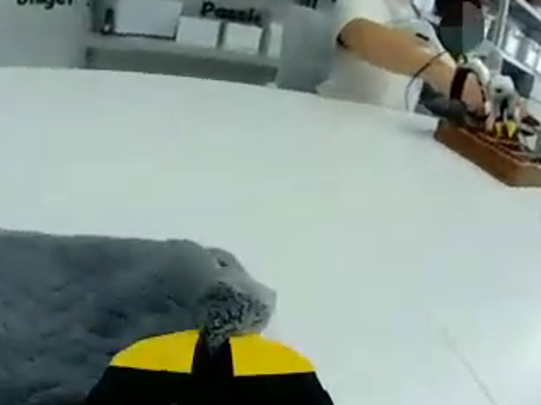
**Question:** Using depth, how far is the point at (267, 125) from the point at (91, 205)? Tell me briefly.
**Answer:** Somewhere around 36.1cm.

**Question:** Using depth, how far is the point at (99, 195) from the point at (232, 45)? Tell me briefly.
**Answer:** Somewhere around 198.7cm.

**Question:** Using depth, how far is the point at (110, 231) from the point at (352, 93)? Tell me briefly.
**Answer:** Somewhere around 94.5cm.

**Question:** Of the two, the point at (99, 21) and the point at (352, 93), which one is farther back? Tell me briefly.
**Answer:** The point at (99, 21), by depth.

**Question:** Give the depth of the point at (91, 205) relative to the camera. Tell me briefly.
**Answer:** I'd say 27.7cm.

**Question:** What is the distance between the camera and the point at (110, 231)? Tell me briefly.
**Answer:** About 25.6cm.

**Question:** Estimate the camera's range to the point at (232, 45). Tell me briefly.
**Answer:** I'd say 204.1cm.

